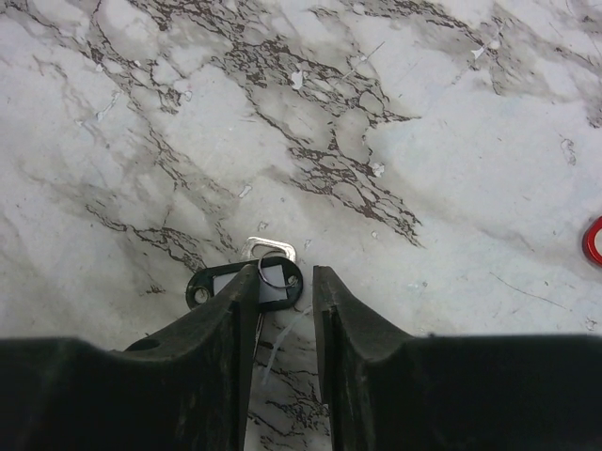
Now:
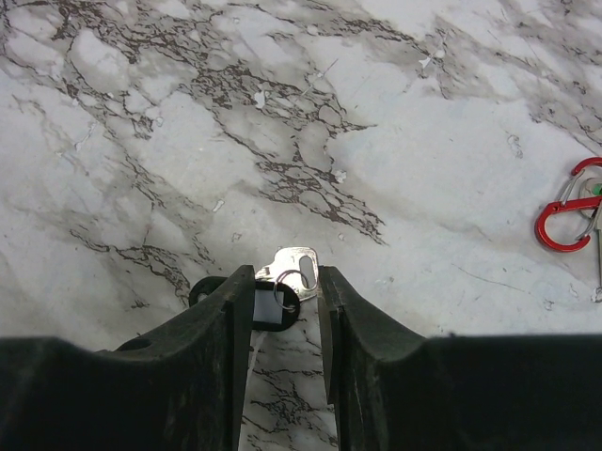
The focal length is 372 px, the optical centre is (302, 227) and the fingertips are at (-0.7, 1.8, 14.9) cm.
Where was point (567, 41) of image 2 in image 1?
out of view
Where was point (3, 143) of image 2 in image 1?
[20, 106]
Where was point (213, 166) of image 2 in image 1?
[242, 148]
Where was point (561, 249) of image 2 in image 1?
out of view
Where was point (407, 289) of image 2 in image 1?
[441, 296]
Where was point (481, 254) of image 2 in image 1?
[522, 264]
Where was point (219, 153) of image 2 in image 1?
[250, 135]
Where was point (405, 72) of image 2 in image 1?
[456, 62]
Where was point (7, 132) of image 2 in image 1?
[25, 95]
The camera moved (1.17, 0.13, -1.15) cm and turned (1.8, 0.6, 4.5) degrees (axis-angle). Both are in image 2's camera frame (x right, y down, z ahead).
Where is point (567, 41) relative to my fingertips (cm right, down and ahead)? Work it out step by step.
In image 1: out of view, so can't triangulate
Estimated depth: about 19.1 cm
Right of the camera: about 13.8 cm
Down from the camera: about -9.7 cm
From the fingertips = (right, down, depth) - fingertips = (13.8, -9.7, 19.1) - (-0.7, 1.8, 14.9) = (14.5, -11.5, 4.2) cm
Between the fingers? no
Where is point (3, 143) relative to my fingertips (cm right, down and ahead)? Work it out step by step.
In image 1: (20, 106)
Lens distortion: small
Without the rotation = (20, 106) rotated by (-1.8, -0.6, -4.5) degrees = (8, 140)
Parallax in x = 8 - 3 = 5 px, too small to triangulate
Estimated depth: about 17.7 cm
Right of the camera: about -14.5 cm
Down from the camera: about -4.1 cm
From the fingertips = (right, down, depth) - fingertips = (-14.5, -4.1, 17.7) - (-0.7, 1.8, 14.9) = (-13.8, -5.9, 2.8) cm
Between the fingers? no
